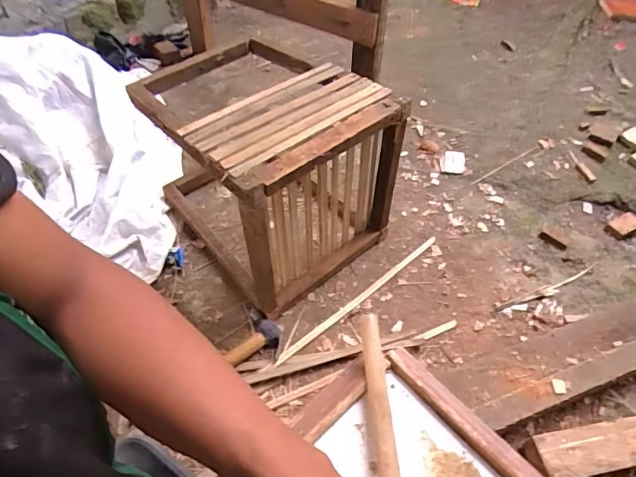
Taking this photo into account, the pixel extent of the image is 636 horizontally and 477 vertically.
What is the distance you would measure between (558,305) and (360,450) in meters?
0.57

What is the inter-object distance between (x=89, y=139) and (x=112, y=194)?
0.16 m

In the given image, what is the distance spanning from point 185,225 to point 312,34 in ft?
2.49

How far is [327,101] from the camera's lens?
66.9 cm

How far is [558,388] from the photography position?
2.095 feet

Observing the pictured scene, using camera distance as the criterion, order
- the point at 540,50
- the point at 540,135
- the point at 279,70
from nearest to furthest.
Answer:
the point at 540,135 < the point at 279,70 < the point at 540,50

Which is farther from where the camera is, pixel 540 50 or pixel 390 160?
pixel 540 50

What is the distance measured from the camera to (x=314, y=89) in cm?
69.2

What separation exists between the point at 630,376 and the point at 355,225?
0.51 m

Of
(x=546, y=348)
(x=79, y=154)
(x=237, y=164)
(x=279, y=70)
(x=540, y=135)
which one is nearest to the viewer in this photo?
(x=237, y=164)

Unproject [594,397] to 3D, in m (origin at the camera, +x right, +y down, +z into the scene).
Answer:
(0.420, 0.242, 0.690)

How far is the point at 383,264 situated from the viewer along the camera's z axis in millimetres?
848

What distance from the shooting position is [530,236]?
89.9 cm

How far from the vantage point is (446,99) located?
3.936ft

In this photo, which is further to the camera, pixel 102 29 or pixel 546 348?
pixel 102 29

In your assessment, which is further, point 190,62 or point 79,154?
point 79,154

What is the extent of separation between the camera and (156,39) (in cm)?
124.9

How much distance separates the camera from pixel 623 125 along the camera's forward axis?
1146 millimetres

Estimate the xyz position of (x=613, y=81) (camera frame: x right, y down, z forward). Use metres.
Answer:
(0.839, -0.447, 1.295)

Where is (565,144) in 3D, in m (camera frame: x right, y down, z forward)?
(0.595, -0.227, 1.093)

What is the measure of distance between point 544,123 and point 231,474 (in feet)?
3.75

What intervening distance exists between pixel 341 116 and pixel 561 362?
48.8 centimetres

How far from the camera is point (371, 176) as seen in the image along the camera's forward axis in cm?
79.8
